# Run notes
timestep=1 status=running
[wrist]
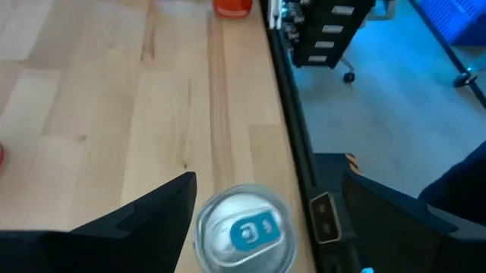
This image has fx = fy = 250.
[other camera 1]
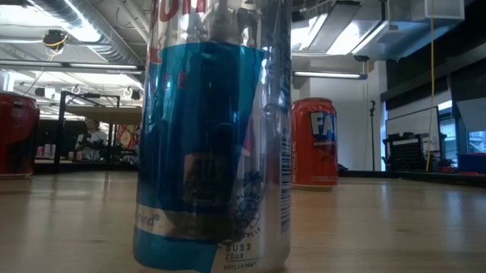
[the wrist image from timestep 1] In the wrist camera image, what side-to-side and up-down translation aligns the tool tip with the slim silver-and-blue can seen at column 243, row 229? left by 0 inches and down by 1 inch
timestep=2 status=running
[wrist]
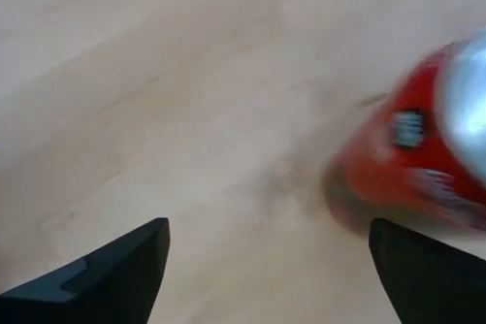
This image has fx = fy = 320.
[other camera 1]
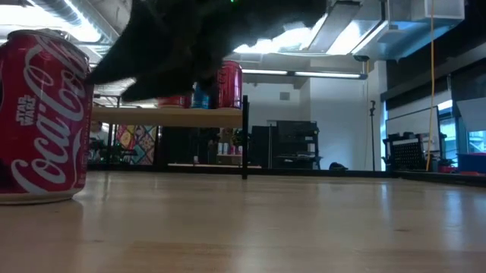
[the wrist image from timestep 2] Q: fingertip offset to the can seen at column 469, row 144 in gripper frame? right by 2 inches, up by 1 inch and back by 1 inch
